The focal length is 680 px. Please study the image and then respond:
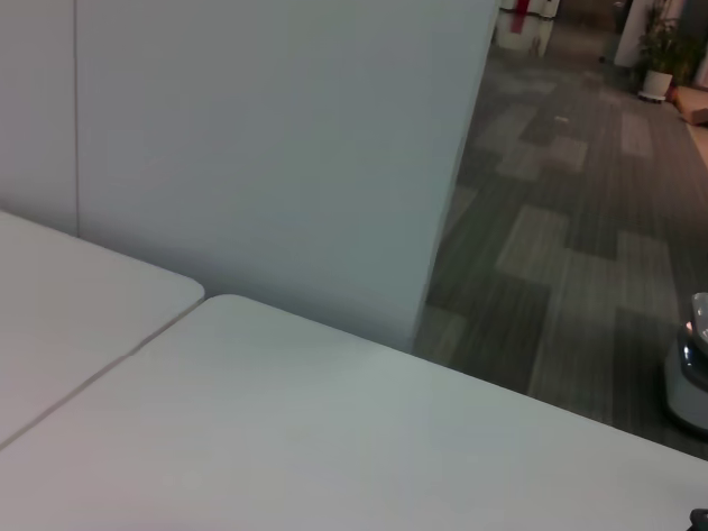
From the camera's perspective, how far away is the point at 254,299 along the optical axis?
723 mm

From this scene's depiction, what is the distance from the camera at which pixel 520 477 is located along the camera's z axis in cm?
51.4

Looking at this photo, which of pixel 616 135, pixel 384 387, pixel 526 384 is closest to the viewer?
pixel 384 387

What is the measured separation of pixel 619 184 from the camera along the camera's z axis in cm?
393.7

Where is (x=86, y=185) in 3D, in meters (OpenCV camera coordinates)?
(-0.287, -0.086, 0.739)

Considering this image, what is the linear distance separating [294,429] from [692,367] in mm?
1624

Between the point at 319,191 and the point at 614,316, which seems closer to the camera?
the point at 319,191

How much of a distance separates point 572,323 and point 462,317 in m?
0.389

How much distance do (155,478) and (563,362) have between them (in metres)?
1.803

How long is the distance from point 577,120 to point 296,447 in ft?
17.125

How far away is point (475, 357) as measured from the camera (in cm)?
202.2

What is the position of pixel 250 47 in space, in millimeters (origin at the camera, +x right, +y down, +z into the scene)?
(-93, -196, 618)

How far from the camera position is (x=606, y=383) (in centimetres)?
201.5

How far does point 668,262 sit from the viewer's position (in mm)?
2979

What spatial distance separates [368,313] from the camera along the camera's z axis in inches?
26.89

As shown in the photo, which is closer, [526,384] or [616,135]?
[526,384]

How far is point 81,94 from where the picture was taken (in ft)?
2.290

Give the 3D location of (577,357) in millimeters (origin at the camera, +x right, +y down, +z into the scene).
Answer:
(687, 284, 2122)

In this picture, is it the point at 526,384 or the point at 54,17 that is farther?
the point at 526,384

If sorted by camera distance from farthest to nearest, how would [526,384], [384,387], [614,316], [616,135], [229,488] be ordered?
[616,135], [614,316], [526,384], [384,387], [229,488]

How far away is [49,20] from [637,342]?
2.074 meters

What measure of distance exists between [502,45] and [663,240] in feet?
15.964

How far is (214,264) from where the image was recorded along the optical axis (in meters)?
0.723
